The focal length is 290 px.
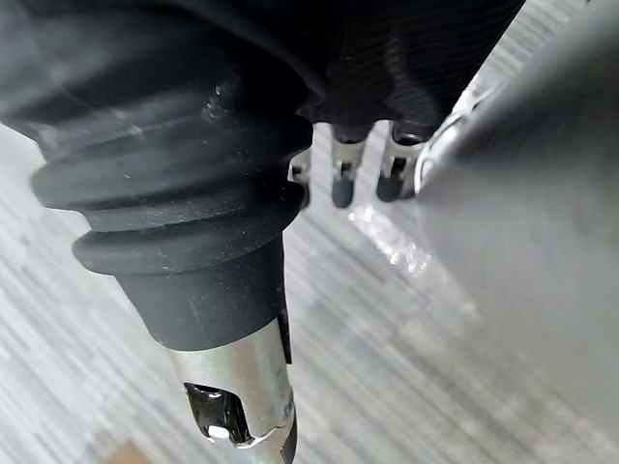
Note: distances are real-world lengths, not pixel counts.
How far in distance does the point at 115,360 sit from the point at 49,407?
38.5cm

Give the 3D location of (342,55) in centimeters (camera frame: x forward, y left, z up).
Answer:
(7.0, -1.0, 4.4)

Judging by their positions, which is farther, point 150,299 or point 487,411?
point 487,411

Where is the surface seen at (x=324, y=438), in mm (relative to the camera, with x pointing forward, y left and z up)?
(673, -52, -449)

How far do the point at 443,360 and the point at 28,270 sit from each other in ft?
3.670

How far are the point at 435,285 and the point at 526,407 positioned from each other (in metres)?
0.289

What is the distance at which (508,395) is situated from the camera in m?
0.559

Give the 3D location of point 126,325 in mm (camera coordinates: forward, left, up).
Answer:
(777, 465, -218)

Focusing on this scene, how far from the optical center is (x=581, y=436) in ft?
1.765

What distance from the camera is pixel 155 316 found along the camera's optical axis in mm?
64

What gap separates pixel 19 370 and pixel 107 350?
42.6cm

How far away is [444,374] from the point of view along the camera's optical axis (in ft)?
1.913

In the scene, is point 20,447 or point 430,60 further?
point 20,447

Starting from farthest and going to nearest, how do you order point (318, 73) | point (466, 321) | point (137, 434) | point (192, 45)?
point (137, 434), point (466, 321), point (318, 73), point (192, 45)

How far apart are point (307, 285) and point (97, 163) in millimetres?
587

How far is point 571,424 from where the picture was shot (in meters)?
0.542

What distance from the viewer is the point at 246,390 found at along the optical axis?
72 mm

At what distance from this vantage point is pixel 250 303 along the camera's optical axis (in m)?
0.066

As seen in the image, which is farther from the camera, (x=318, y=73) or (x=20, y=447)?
(x=20, y=447)

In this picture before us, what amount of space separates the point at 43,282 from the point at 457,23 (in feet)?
3.640

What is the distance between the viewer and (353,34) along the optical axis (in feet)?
0.208

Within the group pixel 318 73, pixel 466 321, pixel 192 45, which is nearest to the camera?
pixel 192 45

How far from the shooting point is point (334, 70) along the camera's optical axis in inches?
2.86
